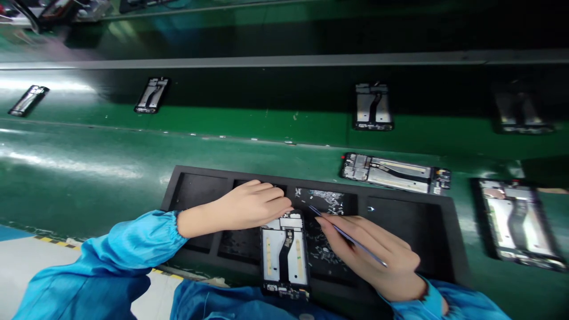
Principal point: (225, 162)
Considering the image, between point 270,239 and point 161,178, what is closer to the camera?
point 270,239

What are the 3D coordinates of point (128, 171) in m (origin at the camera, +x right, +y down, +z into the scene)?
(-0.251, 0.030, 0.364)

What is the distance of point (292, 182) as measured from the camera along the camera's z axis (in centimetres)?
26.9

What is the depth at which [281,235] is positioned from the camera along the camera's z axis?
24.3cm

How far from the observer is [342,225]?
0.612 feet

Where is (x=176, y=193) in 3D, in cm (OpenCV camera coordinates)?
(-11.0, 9.1, 31.7)

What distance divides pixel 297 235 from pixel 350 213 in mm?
117

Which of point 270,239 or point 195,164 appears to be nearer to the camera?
point 270,239

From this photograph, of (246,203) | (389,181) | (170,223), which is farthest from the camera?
(389,181)

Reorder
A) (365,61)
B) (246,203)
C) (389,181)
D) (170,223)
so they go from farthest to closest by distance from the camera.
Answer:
(365,61), (389,181), (170,223), (246,203)

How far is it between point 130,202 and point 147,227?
13.9cm

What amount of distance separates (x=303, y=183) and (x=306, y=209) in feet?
0.221

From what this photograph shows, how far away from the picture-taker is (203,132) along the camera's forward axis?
14.65 inches

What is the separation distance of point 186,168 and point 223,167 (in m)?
0.083

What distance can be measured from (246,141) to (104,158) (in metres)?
0.388

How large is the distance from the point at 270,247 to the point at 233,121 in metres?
0.360

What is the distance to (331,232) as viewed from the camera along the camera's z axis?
7.95 inches

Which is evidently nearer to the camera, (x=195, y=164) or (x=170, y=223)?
(x=170, y=223)

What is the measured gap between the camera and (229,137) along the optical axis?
13.94 inches

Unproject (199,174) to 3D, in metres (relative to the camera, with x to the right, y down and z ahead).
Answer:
(-0.056, 0.035, 0.306)

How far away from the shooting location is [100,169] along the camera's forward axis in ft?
1.252

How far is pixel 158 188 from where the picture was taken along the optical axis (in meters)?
0.341

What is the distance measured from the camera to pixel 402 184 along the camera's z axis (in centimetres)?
27.1
